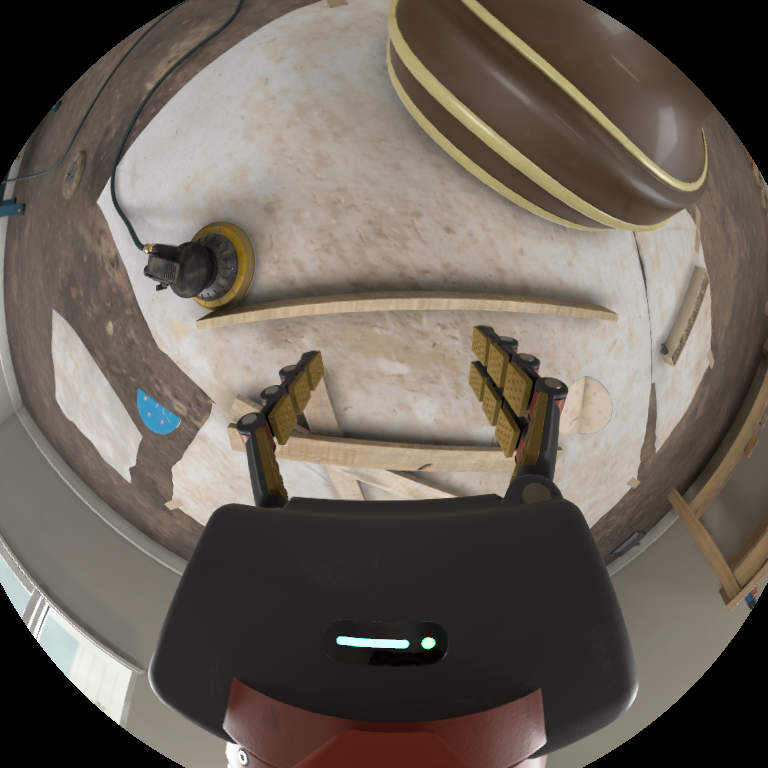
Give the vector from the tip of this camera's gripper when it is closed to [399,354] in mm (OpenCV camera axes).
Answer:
(16, -34, 234)

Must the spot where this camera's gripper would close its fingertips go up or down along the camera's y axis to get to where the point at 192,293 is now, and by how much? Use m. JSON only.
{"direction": "up", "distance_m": 0.109}

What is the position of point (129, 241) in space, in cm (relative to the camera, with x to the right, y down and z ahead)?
(-50.9, -28.5, 28.3)

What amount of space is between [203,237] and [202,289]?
9.2 cm

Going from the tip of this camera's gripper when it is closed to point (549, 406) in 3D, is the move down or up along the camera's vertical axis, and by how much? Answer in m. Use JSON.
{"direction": "down", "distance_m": 0.020}

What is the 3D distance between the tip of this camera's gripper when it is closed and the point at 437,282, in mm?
239

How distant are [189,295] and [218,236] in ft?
0.32

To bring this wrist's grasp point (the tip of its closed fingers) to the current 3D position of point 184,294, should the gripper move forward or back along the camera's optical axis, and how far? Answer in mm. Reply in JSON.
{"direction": "forward", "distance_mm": 98}

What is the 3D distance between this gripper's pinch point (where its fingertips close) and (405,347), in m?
0.23

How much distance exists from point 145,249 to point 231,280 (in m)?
0.17

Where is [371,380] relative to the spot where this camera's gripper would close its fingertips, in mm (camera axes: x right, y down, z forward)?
(-29, 6, 254)

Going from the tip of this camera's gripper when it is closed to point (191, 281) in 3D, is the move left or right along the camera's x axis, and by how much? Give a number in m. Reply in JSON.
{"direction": "left", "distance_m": 0.260}

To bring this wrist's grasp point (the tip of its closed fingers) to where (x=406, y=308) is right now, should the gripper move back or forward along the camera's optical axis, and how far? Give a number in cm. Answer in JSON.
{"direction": "forward", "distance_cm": 15.3}

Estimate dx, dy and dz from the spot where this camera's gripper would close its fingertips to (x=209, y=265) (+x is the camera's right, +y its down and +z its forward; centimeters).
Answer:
(-23.6, -14.3, 9.4)

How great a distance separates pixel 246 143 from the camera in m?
0.24

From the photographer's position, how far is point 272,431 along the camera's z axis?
12.1 cm

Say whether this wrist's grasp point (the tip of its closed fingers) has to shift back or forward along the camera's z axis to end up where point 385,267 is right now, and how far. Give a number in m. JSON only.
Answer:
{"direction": "forward", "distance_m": 0.175}

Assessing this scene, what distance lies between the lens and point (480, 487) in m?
0.55

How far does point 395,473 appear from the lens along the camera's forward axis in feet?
1.58

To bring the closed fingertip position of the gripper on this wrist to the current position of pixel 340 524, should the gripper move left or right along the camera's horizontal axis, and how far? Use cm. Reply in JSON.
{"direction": "left", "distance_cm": 1.7}
